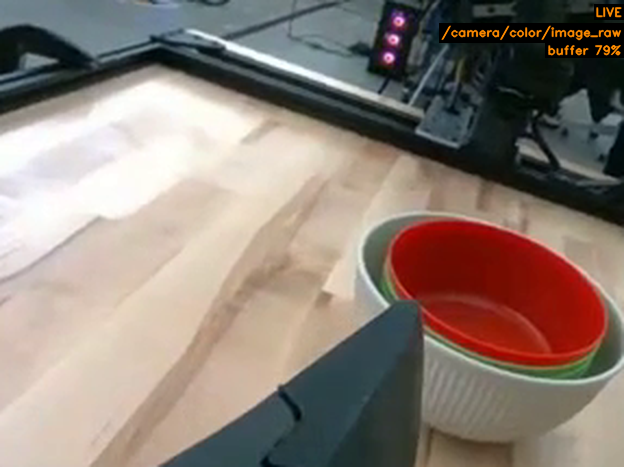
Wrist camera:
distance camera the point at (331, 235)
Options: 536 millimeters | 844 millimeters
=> 536 millimeters
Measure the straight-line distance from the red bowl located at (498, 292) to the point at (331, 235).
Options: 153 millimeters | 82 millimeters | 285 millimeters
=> 153 millimeters
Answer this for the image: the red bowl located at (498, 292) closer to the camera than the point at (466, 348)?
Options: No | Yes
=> No
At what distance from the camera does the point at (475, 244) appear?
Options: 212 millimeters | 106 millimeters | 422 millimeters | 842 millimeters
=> 422 millimeters
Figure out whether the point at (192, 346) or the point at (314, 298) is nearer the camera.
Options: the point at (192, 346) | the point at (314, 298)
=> the point at (192, 346)
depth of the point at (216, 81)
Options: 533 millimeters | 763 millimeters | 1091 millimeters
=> 763 millimeters
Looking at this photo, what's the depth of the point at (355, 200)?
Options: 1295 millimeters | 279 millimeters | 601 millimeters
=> 601 millimeters
